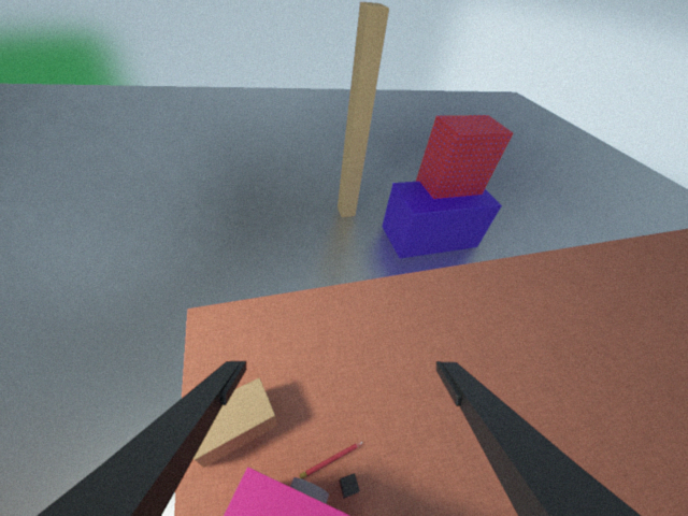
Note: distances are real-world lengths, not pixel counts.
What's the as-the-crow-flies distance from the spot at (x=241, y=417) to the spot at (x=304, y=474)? Approximately 13.6 cm
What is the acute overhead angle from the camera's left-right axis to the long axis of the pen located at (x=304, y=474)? Approximately 26 deg
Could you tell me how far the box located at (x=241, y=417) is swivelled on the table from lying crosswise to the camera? Approximately 31 deg
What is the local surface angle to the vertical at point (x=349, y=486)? Approximately 88 deg
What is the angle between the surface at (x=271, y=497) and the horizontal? Approximately 0 deg
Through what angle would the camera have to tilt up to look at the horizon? Approximately 46 deg
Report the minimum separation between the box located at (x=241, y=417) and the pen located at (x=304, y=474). Approximately 8.3 cm
